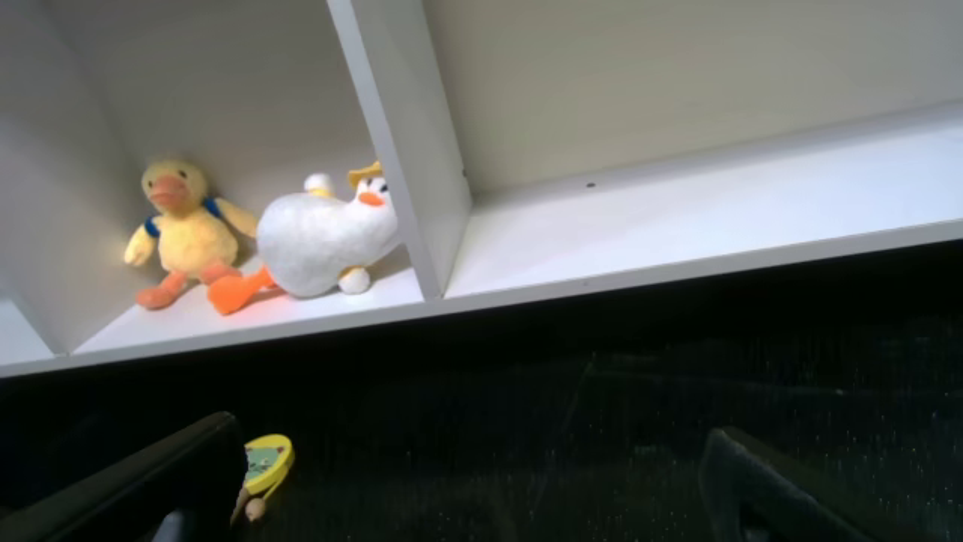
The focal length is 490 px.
If I nudge the gripper to the left, will it move toward the yellow duck plush near (188, 234)?

yes

Work out the camera-relative left/right, up/down and forward/back move that takes the white goose plush near (325, 235) to the spot where the yellow duck plush near (188, 234) is. Give it in centimetres.

left by 15.3 centimeters / up by 0.9 centimeters / forward by 9.7 centimeters

